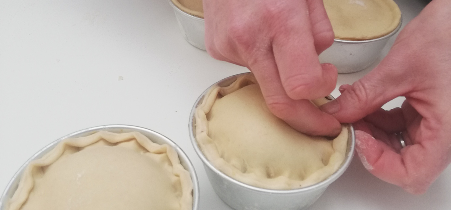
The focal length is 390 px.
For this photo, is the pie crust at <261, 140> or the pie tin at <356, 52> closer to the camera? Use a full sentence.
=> Of the pie crust at <261, 140> and the pie tin at <356, 52>, the lower depth value goes to the pie crust.
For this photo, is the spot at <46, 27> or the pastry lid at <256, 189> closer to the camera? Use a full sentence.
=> Of the spot at <46, 27> and the pastry lid at <256, 189>, the lower depth value goes to the pastry lid at <256, 189>.
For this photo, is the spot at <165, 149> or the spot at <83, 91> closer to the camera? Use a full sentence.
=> Of the spot at <165, 149> and the spot at <83, 91>, the lower depth value goes to the spot at <165, 149>.
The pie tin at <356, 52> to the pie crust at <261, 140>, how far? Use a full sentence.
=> In the real scene, the pie tin at <356, 52> and the pie crust at <261, 140> are separated by 0.158 m, point to point.
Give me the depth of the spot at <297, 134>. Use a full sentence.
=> Along the camera's viewing axis, the spot at <297, 134> is 0.269 m out.
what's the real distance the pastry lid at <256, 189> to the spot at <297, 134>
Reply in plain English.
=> Straight-line distance, the pastry lid at <256, 189> to the spot at <297, 134>: 0.053 m.
